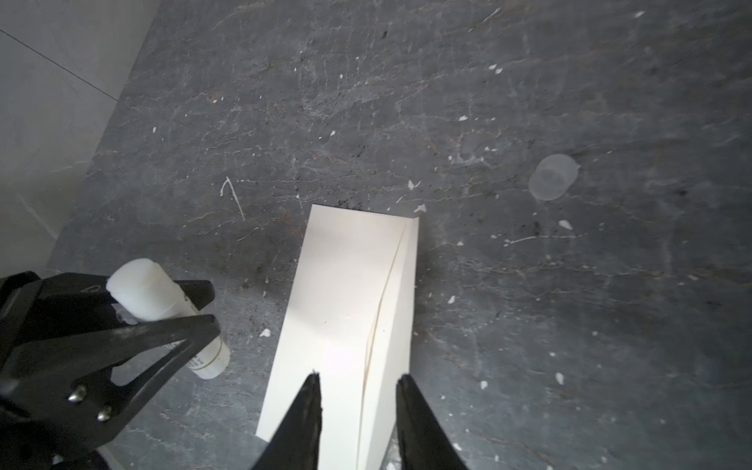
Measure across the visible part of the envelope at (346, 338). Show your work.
Actual size: about 12.8 cm
Edge pixels: (283, 323), (409, 354)
Size in the image = sqrt((409 - 283)^2 + (354 - 323)^2) = 130 px
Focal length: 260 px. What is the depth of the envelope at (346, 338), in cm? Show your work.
Distance = focal length * actual size / size in the image = 260 * 12.8 / 130 = 25.6 cm
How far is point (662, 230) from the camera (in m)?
0.18
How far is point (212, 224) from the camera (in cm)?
33.7
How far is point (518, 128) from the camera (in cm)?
23.1
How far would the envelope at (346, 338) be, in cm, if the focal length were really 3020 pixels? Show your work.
Distance = focal length * actual size / size in the image = 3020 * 12.8 / 130 = 297.4 cm
